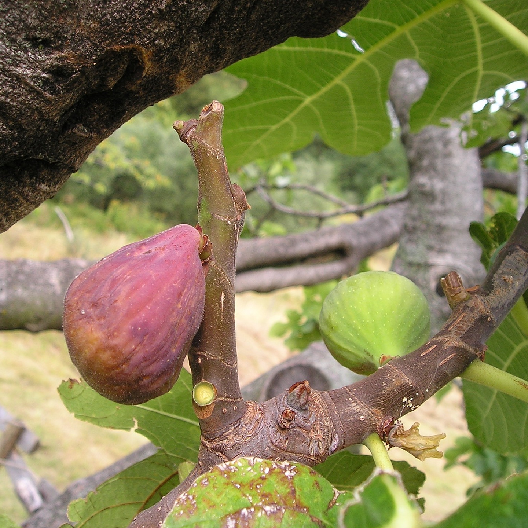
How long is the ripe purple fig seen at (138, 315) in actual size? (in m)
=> 0.053 metres
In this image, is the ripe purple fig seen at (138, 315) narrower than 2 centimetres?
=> no
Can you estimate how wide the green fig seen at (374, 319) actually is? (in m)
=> 0.033 metres
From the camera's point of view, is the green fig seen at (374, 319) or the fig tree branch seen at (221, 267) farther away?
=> the green fig
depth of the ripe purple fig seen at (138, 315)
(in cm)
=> 19.0 centimetres
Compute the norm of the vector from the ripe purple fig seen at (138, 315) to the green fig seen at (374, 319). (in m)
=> 0.102 metres
